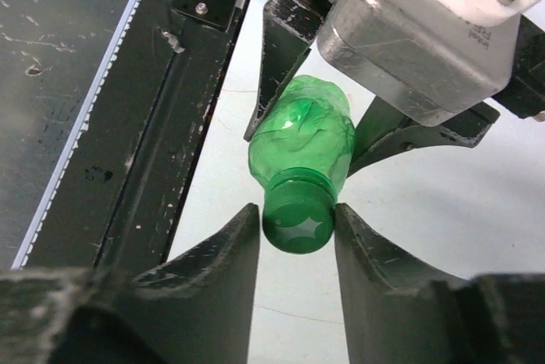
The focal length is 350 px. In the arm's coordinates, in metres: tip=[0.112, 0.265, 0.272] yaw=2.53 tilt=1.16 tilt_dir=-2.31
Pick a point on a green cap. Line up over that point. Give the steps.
Green cap: pixel (300, 201)
Where the gripper would land: (295, 210)
Error right in the picture ≈ -0.001 m
Error up in the picture ≈ 0.002 m
Picture right, in the arm's axes = (cos(yaw), sin(yaw)) = (cos(2.53), sin(2.53)) = (-0.819, 0.574)
Picture up, in the arm's axes = (-sin(yaw), cos(yaw)) = (-0.574, -0.819)
Move = error right · picture right + error up · picture up = -0.001 · (-0.819, 0.574) + 0.002 · (-0.574, -0.819) = (0.000, -0.002) m
Goal = tip + move = (0.112, 0.265) + (0.000, -0.002) = (0.112, 0.263) m
Length of the move = √(0.000² + (-0.002)²) = 0.002 m
Lined up to begin with (within 0.02 m)? 0.002 < 0.02, so yes
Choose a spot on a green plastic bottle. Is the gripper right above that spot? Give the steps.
Green plastic bottle: pixel (302, 143)
Where the gripper would land: (295, 210)
Error right in the picture ≈ 0.009 m
Error up in the picture ≈ 0.036 m
Picture right, in the arm's axes = (cos(yaw), sin(yaw)) = (cos(2.53), sin(2.53)) = (-0.819, 0.574)
Picture up, in the arm's axes = (-sin(yaw), cos(yaw)) = (-0.574, -0.819)
Move = error right · picture right + error up · picture up = 0.009 · (-0.819, 0.574) + 0.036 · (-0.574, -0.819) = (-0.028, -0.024) m
Goal = tip + move = (0.112, 0.265) + (-0.028, -0.024) = (0.084, 0.241) m
Length of the move = √((-0.028)² + (-0.024)²) = 0.037 m
Lined up (within 0.02 m)? 0.037 ≥ 0.02, so no
